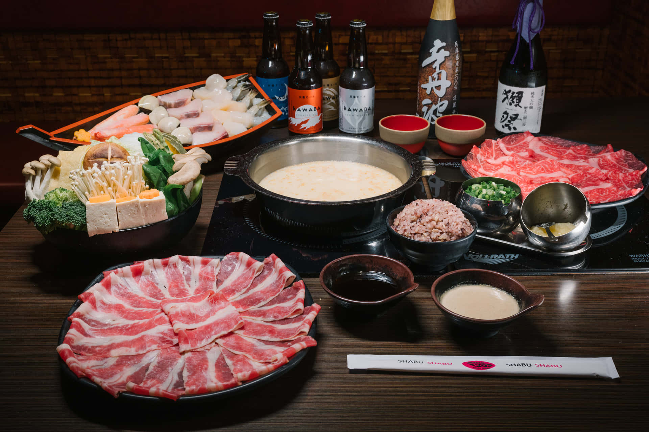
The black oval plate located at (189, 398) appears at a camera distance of 793 millimetres.
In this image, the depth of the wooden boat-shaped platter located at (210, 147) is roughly 1251 millimetres.
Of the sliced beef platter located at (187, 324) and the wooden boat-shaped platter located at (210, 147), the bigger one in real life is the wooden boat-shaped platter.
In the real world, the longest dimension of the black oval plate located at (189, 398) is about 249 millimetres.
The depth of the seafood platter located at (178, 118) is 1321 millimetres.
